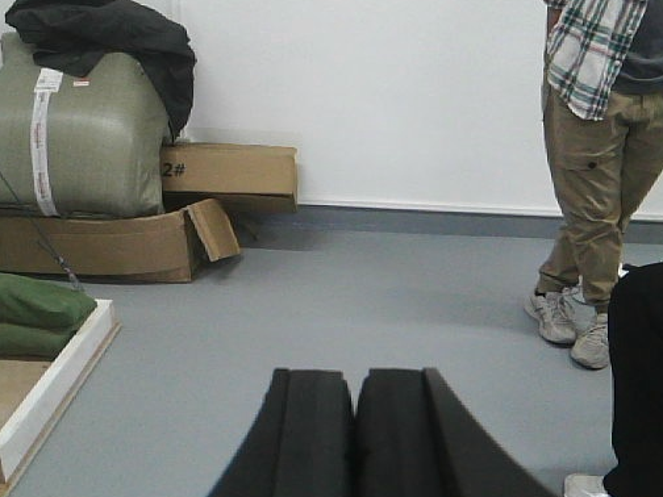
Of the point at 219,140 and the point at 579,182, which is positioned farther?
the point at 219,140

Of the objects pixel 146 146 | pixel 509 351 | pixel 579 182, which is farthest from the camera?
pixel 146 146

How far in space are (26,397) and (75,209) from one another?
2.528 ft

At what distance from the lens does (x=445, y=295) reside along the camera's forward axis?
2232 millimetres

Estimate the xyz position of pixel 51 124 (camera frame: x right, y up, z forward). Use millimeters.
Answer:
(-869, 388, 2074)

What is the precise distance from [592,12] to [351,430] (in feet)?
5.312

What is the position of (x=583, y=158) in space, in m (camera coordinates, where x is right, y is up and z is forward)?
(0.658, 0.236, 1.685)

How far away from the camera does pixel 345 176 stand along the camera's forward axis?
267.6 centimetres

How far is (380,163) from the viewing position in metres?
2.646

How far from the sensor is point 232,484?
0.089 m

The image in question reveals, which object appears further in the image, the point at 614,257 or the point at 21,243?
the point at 21,243

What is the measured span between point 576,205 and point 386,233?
1.084 meters

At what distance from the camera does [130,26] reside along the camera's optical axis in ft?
7.274

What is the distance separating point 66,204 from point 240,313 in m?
0.642

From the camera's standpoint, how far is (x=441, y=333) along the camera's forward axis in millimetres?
1990

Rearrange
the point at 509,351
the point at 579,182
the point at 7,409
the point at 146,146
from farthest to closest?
the point at 146,146 → the point at 509,351 → the point at 579,182 → the point at 7,409

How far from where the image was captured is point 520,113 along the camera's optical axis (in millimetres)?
2530

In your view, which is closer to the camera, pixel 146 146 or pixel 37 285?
pixel 37 285

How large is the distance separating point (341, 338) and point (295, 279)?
0.428 meters

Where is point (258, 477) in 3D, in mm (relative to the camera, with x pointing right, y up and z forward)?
(-10, -31, 90)

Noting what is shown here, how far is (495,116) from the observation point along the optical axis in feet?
8.336

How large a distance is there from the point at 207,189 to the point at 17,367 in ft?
2.942

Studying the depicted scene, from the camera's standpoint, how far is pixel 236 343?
190.0 cm
